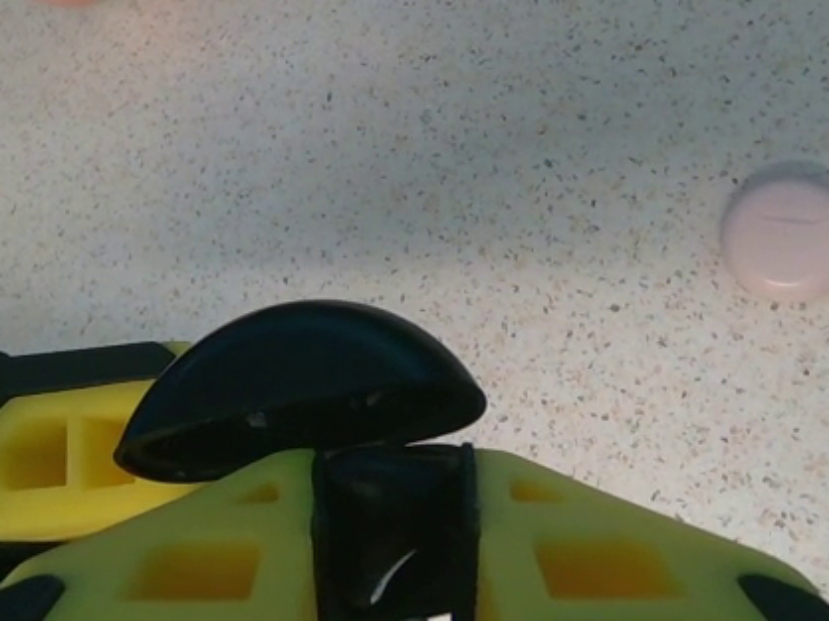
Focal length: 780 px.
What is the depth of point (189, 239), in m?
0.47
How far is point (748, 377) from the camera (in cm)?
30.6
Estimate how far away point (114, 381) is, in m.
0.12
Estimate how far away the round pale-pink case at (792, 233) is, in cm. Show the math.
Real span ≈ 4.6 cm
Edge pixels: (792, 179), (792, 300)
Span in the image = 300 − 179 = 121 px
Depth = focal length × real span ÷ span in the image = 780 × 4.6 ÷ 121 = 29.7 cm
